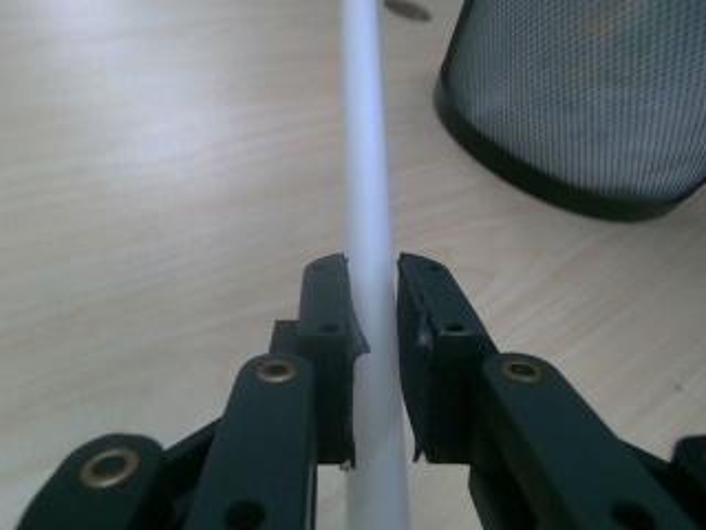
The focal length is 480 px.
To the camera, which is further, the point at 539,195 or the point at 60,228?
the point at 539,195

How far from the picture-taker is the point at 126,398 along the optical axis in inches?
5.93

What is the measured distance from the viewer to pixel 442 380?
3.09 inches

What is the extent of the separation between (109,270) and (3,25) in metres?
0.200

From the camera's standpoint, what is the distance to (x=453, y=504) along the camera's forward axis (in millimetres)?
160

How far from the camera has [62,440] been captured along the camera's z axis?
137 mm

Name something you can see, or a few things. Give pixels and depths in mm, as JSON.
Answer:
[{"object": "tube", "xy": [369, 221], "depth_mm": 110}]

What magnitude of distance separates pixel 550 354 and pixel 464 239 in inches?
2.78

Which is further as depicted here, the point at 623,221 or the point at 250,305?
the point at 623,221

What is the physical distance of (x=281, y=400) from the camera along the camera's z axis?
0.063m

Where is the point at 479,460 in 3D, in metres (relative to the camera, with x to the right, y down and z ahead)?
(0.020, 0.031, 0.078)

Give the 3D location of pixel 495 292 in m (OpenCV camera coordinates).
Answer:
(0.068, 0.013, 0.233)

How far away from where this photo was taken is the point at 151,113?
250mm

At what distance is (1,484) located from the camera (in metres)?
0.126

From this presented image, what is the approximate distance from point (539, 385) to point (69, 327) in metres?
0.155

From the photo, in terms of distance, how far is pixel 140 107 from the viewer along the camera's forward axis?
0.251 metres

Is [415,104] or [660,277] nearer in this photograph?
[660,277]

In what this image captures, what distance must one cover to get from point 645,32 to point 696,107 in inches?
1.96
